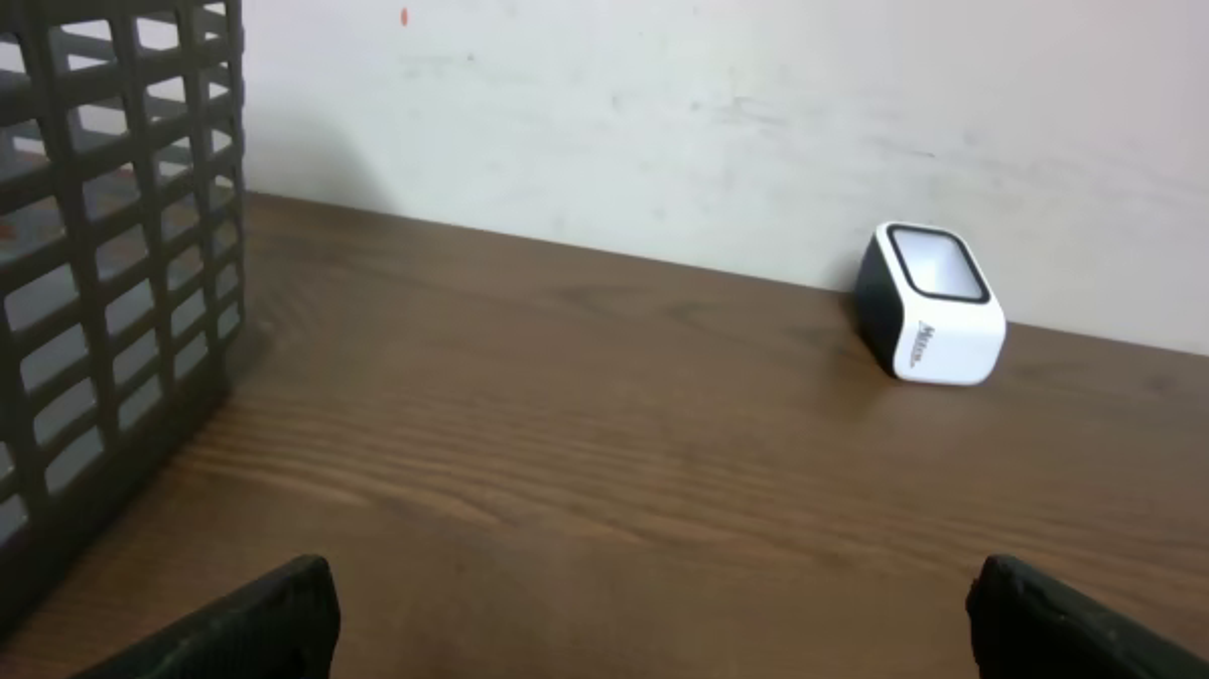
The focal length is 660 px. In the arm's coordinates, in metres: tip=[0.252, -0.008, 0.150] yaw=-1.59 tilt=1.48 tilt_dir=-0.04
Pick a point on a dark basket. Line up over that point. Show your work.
Dark basket: pixel (123, 279)
Going straight down, the gripper lands: below the picture
Offset right in the picture ≈ -0.181 m
Offset up in the picture ≈ 0.151 m
Picture right, in the arm's axes = (cos(yaw), sin(yaw)) = (cos(-1.59), sin(-1.59)) = (-0.019, -1.000)
Picture up, in the arm's axes = (-sin(yaw), cos(yaw)) = (1.000, -0.019)
Move = offset right * picture right + offset up * picture up = -0.181 * (-0.019, -1.000) + 0.151 * (1.000, -0.019) = (0.154, 0.178) m
Goal = tip + move = (0.252, -0.008) + (0.154, 0.178) = (0.406, 0.170) m
Length of the move = sqrt(0.154^2 + 0.178^2) = 0.235 m
Lined up already (within 0.02 m)? 0.235 >= 0.02, so no
